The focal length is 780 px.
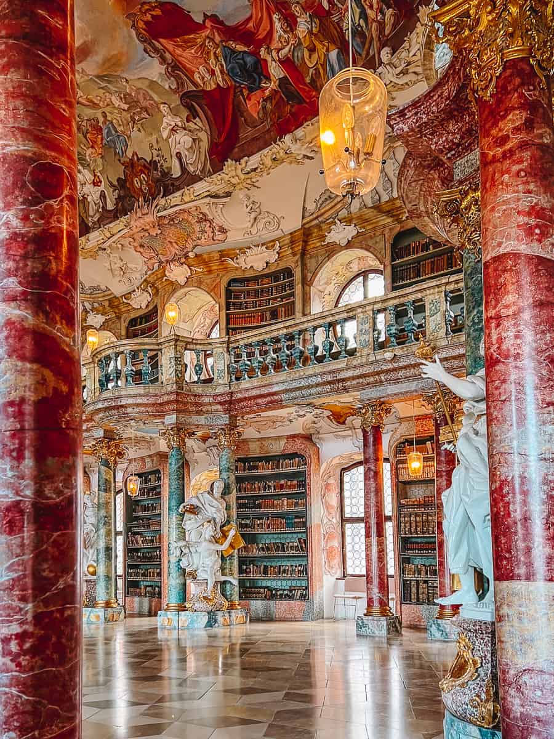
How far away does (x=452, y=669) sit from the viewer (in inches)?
227

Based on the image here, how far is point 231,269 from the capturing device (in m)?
19.2

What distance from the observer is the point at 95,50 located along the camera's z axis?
15.9 metres

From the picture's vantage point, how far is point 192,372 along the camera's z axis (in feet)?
62.1

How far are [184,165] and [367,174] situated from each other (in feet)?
41.1

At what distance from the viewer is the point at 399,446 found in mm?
17250

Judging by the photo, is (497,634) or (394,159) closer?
(497,634)

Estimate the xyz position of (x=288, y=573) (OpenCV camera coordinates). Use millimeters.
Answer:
(272, 4863, 18672)

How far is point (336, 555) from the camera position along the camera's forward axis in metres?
18.3

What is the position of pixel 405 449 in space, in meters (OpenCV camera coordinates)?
(2.81, 1.76, 17.11)

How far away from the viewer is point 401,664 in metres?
10.3

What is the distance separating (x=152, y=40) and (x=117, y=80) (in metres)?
1.48

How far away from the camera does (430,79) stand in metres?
10.4

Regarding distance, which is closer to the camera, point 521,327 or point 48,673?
point 48,673

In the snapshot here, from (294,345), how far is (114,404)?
14.1 feet

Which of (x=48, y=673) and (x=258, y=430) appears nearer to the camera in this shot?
(x=48, y=673)

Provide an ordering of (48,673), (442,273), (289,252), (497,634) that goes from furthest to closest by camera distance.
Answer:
(289,252), (442,273), (497,634), (48,673)

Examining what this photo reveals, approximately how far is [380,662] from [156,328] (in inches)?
484

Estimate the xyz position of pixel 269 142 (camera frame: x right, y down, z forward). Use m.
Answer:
(-0.16, -4.80, 16.55)

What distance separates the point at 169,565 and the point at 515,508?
42.7ft

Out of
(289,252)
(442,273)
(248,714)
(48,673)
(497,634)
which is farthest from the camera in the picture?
(289,252)

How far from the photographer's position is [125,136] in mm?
18516

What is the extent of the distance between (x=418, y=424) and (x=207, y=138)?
308 inches
